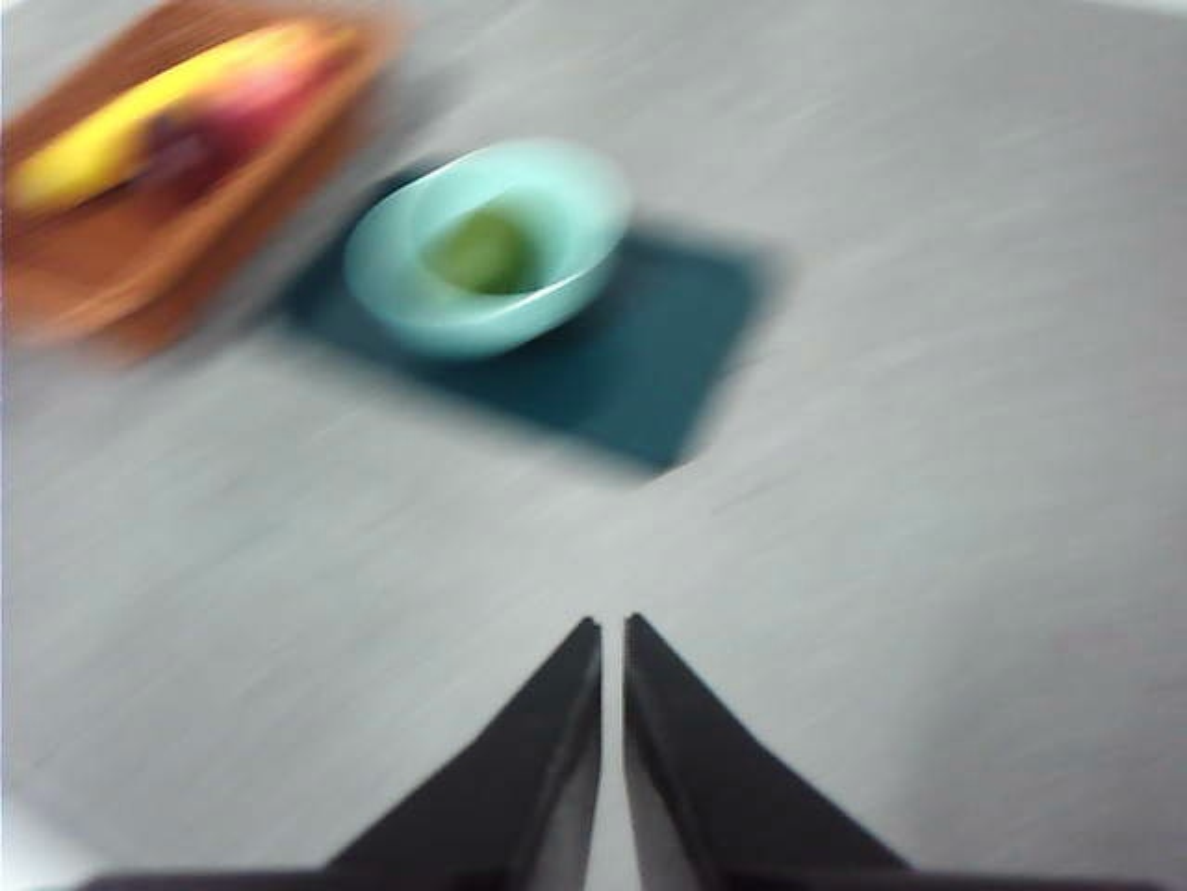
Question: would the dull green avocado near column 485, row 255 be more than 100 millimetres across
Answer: Nope

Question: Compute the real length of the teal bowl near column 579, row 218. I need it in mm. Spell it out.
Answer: One hundred eighty-three millimetres

